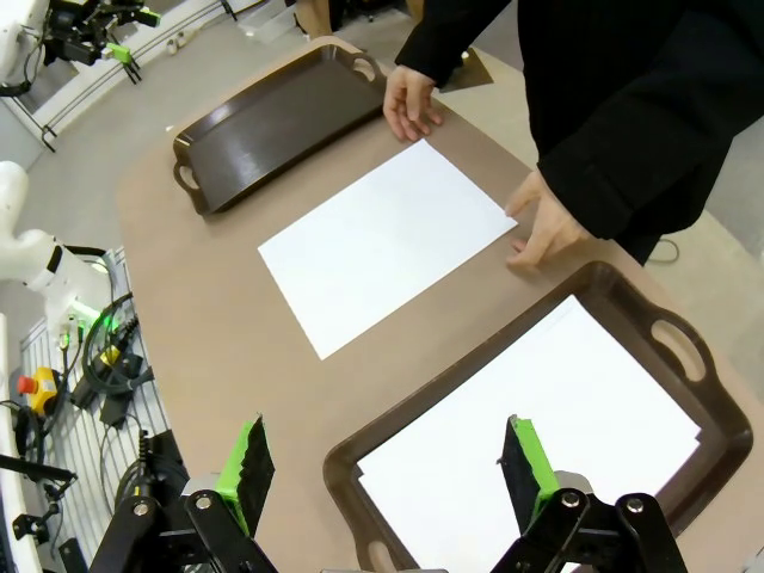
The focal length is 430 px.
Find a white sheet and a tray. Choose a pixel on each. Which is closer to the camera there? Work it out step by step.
White sheet: at (373, 247), depth ≈ 55.7 cm
Tray: at (627, 315), depth ≈ 43.1 cm
Compare the depths: 43.1 < 55.7
Closer to the camera: tray
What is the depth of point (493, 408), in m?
0.426
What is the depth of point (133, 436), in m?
0.670
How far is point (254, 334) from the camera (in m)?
0.540
